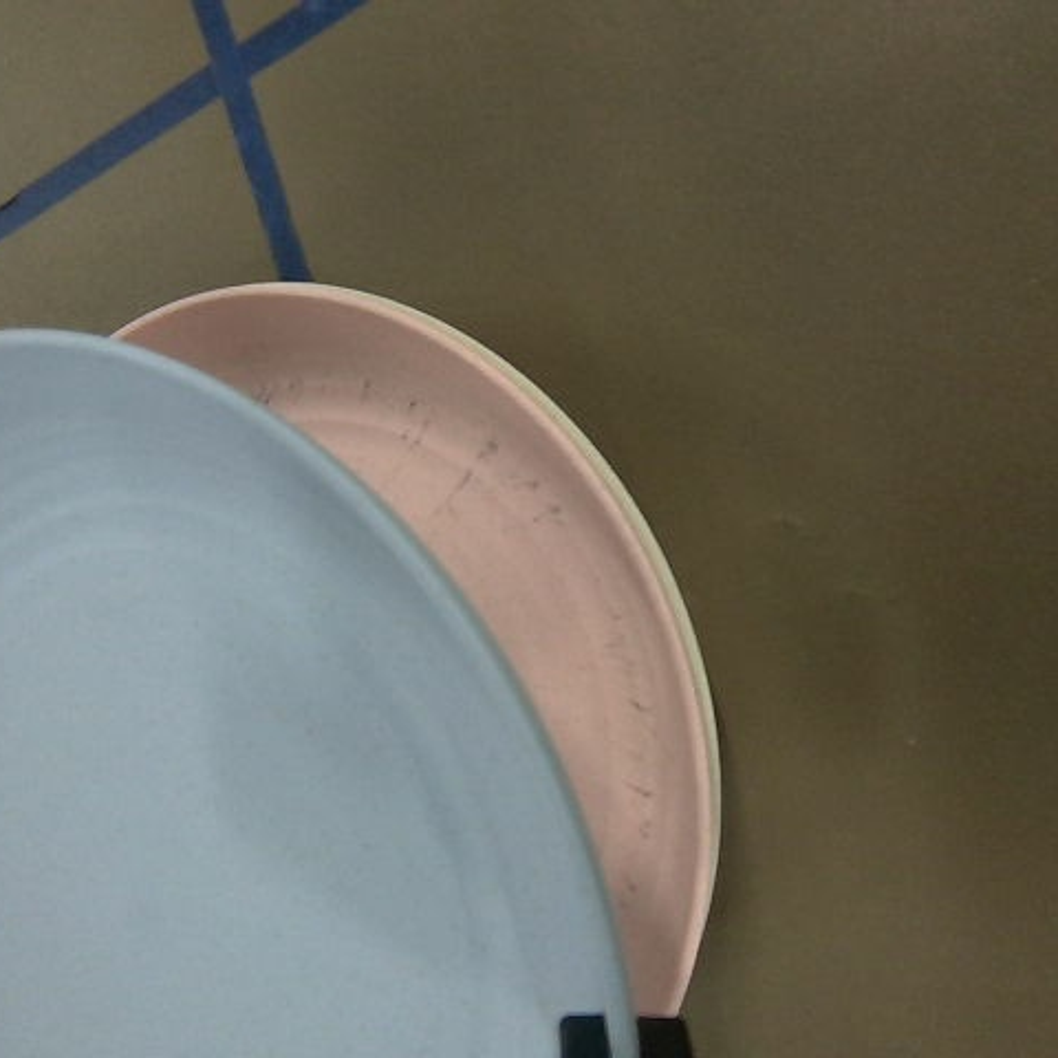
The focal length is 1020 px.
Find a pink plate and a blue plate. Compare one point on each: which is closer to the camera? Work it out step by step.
Pink plate: pixel (534, 549), depth ≈ 23.5 cm
Blue plate: pixel (159, 748), depth ≈ 18.8 cm
Comparison: 18.8 < 23.5
Closer: blue plate
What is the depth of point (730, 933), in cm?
24.3
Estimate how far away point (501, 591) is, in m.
0.24
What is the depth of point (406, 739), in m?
0.17
